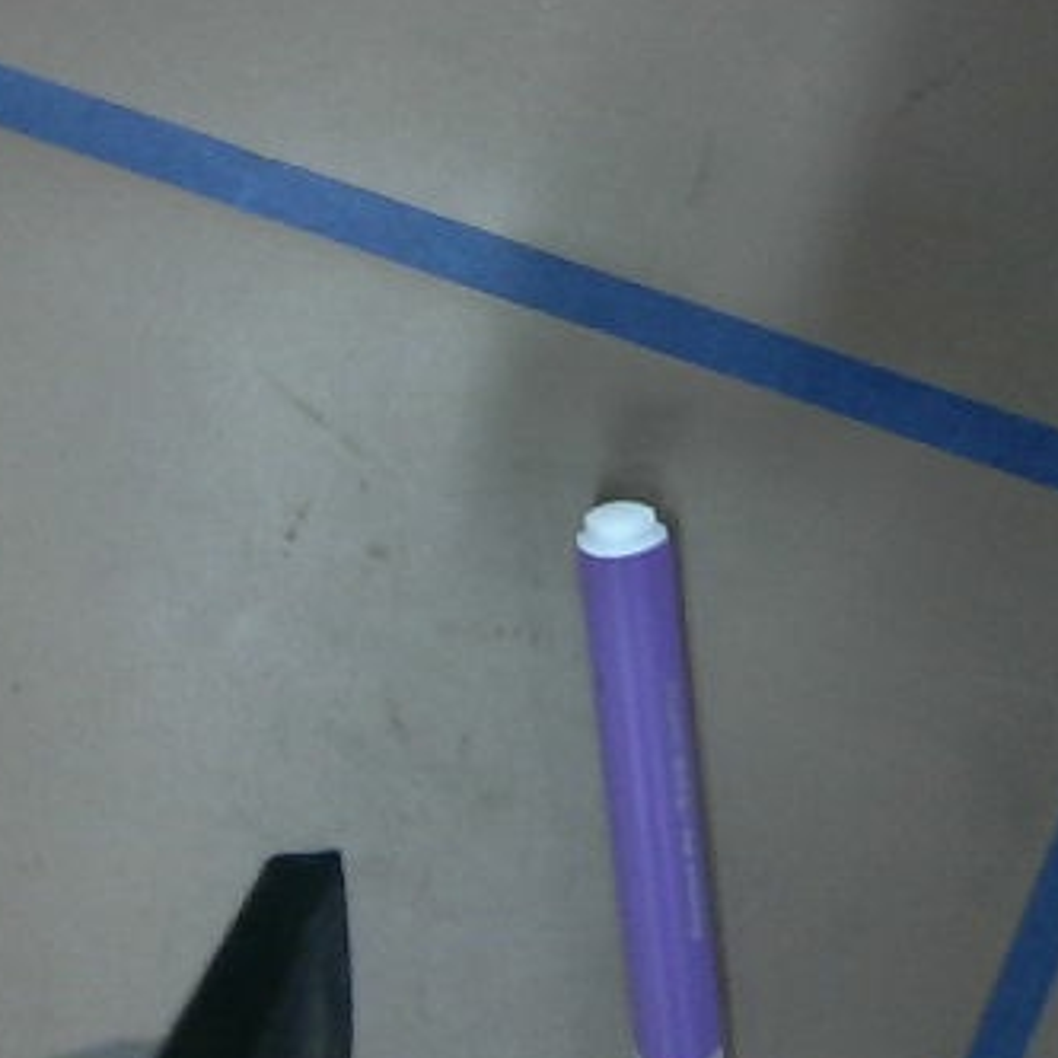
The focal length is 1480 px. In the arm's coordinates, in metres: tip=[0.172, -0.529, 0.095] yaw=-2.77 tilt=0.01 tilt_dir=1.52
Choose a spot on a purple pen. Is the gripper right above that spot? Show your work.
Purple pen: at (626, 549)
Spot straight below the gripper: (753, 611)
Error right in the picture ≈ -0.021 m
Error up in the picture ≈ 0.015 m
Picture right, in the arm's axes = (cos(yaw), sin(yaw)) = (cos(-2.77), sin(-2.77)) = (-0.932, -0.363)
Picture up, in the arm's axes = (-sin(yaw), cos(yaw)) = (0.363, -0.932)
Move = error right · picture right + error up · picture up = -0.021 · (-0.932, -0.363) + 0.015 · (0.363, -0.932) = (0.025, -0.006) m
Target = tip + move = (0.172, -0.529) + (0.025, -0.006) = (0.197, -0.535) m
Distance to move = √(0.025² + (-0.006)²) = 0.026 m
Lined up (within 0.02 m)? 0.026 ≥ 0.02, so no
